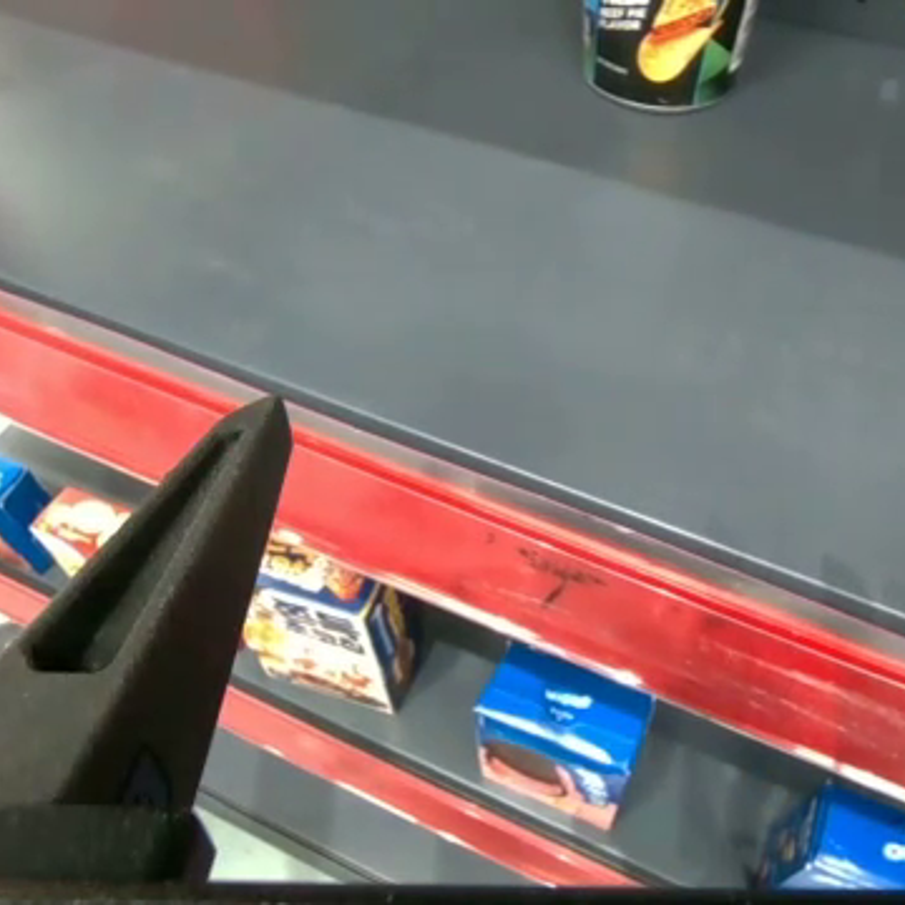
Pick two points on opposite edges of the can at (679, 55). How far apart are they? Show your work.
Physical span: about 6.2 cm
Edge pixels: (584, 55), (742, 55)
Apparent span = 742 - 584 = 158 px
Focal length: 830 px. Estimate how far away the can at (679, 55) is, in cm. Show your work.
Distance = focal length * physical span / apparent span = 830 * 6.2 / 158 = 32.6 cm
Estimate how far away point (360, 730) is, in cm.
55.4
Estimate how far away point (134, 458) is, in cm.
27.2
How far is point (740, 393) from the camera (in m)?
0.236
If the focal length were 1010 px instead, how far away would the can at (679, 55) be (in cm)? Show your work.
Distance = focal length * physical span / apparent span = 1010 * 6.2 / 158 = 39.6 cm
